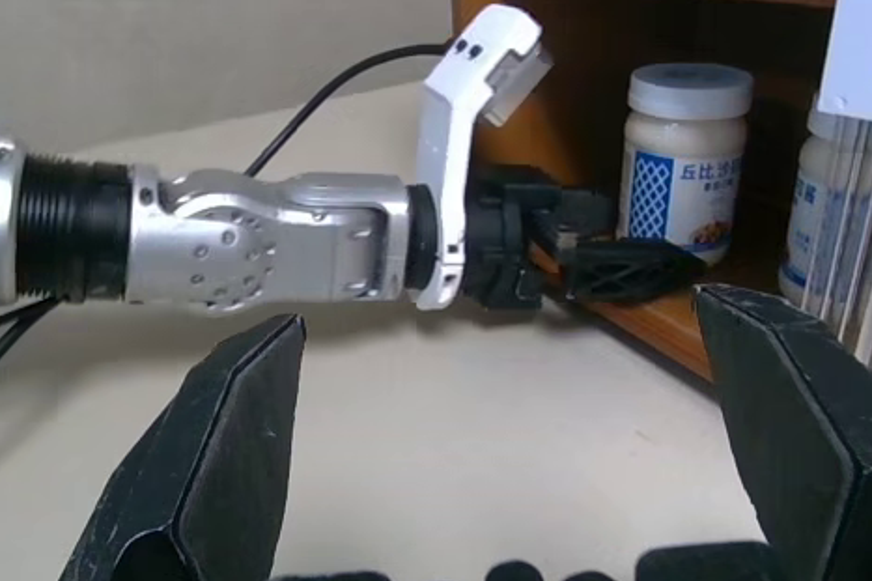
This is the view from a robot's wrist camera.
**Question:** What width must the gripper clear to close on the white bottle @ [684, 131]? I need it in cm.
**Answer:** 4.8

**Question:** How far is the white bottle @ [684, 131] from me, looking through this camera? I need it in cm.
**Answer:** 29.8

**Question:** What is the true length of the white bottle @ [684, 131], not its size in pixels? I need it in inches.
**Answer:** 2.9

